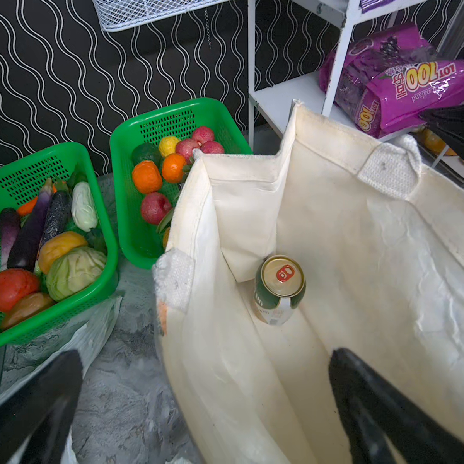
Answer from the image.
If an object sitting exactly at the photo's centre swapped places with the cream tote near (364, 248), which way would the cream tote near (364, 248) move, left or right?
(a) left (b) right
a
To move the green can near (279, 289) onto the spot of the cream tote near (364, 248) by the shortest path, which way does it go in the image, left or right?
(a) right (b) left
a
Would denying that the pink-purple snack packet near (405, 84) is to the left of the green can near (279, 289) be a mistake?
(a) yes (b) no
b
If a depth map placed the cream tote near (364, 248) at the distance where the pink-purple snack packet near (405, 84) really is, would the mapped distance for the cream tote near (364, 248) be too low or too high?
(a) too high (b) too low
a
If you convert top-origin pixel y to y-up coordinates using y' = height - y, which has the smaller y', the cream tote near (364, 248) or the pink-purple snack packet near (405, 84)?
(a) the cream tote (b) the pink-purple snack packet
a
